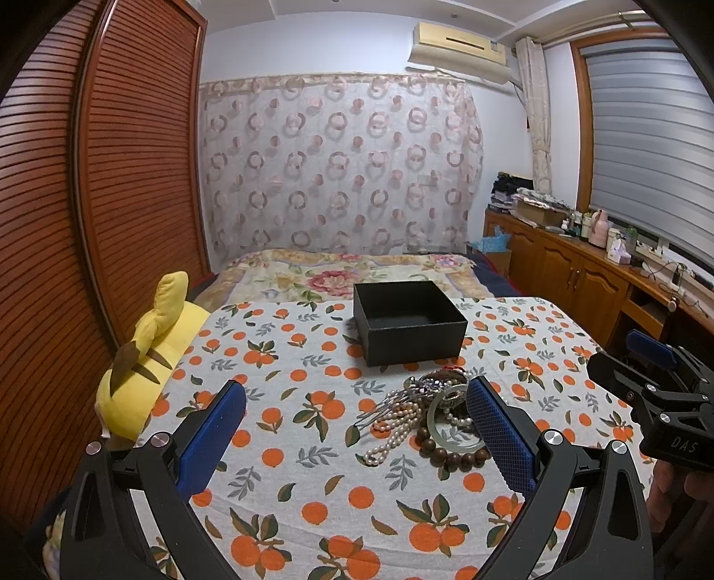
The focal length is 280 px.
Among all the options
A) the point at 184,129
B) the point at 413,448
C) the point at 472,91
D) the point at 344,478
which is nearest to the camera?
the point at 344,478

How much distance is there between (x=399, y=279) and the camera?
1.29 metres

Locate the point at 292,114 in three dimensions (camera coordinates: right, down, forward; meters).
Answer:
(-0.490, -1.444, 1.691)

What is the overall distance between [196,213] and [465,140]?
202.0 cm

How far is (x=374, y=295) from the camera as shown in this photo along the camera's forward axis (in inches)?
16.57

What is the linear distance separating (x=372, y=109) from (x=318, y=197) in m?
0.84

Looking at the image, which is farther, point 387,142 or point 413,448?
point 387,142

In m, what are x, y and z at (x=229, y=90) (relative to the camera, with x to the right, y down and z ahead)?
(-1.012, -1.693, 1.504)

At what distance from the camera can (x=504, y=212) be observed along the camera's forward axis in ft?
6.40

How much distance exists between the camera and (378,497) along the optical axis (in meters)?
0.18

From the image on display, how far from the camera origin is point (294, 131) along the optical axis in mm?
1758

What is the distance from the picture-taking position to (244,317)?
0.43 m

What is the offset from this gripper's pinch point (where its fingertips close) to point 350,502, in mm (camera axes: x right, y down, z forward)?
(-5, 126, 50)

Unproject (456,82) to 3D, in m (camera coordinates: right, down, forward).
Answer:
(0.822, -1.822, 1.595)

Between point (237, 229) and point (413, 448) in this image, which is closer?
point (413, 448)

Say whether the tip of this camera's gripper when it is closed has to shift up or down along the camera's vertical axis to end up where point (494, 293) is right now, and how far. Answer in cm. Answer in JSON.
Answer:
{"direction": "up", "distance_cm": 8.1}

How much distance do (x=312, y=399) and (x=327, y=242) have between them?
2.01 meters

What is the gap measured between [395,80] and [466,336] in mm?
2177

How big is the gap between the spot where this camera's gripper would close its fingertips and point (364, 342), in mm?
211

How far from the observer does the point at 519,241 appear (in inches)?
68.00

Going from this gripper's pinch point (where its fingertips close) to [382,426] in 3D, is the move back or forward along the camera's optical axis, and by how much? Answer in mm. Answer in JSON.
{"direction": "forward", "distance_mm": 123}

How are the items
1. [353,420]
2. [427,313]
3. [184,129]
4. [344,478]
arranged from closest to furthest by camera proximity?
[344,478], [353,420], [427,313], [184,129]

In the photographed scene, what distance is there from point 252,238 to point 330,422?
213.4 centimetres

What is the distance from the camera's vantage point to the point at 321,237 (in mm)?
2165

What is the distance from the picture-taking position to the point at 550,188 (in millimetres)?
1662

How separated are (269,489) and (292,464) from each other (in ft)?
0.11

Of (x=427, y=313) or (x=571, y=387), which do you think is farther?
(x=427, y=313)
